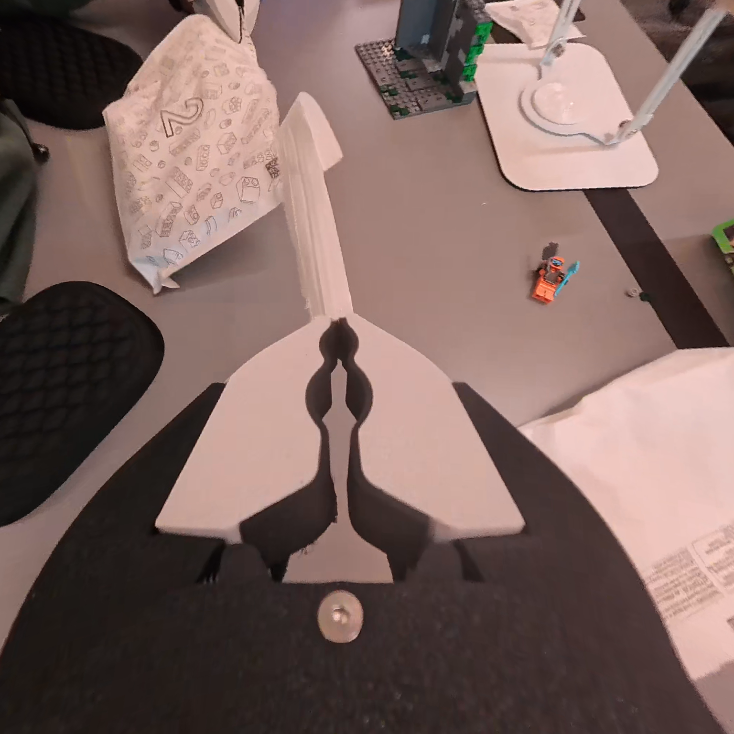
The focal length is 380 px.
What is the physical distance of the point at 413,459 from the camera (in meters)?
0.078

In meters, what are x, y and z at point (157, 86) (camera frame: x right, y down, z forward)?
(-0.188, -0.252, 0.315)

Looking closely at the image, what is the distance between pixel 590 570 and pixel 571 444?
25.1cm

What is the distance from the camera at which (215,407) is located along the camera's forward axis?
8.6 centimetres

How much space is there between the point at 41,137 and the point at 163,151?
0.655 feet

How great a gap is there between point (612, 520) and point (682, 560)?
2.20 inches

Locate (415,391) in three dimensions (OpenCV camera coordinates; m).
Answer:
(0.011, 0.005, 0.095)

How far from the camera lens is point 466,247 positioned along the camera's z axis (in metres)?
0.369

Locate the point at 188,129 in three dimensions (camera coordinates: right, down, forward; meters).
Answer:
(-0.145, -0.192, 0.287)

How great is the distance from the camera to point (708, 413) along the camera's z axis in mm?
309

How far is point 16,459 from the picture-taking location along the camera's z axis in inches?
9.98

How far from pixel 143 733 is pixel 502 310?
1.159 feet

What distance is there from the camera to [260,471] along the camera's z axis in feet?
0.240

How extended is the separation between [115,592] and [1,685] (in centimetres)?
1.4

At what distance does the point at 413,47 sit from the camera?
17.26 inches

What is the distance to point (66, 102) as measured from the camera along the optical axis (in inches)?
13.99

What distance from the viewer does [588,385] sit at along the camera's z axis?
33.6cm

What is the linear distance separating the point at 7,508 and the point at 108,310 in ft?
0.500
